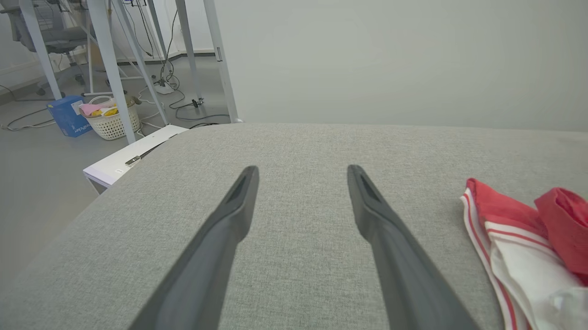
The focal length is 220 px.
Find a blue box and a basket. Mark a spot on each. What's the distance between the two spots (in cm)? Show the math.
Blue box: pixel (64, 108), depth ≈ 120.3 cm
Basket: pixel (107, 125), depth ≈ 117.5 cm
Offset across the image ≈ 30.9 cm
Depth offset = 120.3 − 117.5 = 2.8 cm
Straight-line distance = √(offset across the image² + depth offset²) = √(30.9² + 2.8²) = 31.0 cm
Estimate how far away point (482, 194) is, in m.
0.205
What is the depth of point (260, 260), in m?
0.202
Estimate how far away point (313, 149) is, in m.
0.340
